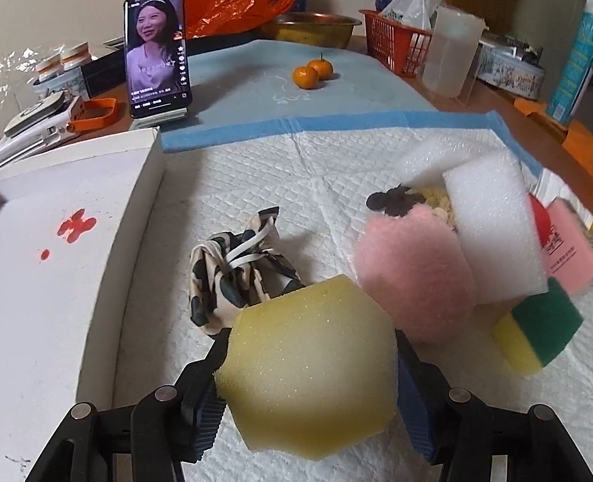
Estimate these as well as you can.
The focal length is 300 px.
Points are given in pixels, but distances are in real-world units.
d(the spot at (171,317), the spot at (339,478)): 12 cm
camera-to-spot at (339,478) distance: 11 cm
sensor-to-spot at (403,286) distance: 14 cm
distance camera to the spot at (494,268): 14 cm
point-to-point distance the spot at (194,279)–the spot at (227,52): 44 cm
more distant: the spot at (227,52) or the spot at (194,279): the spot at (227,52)
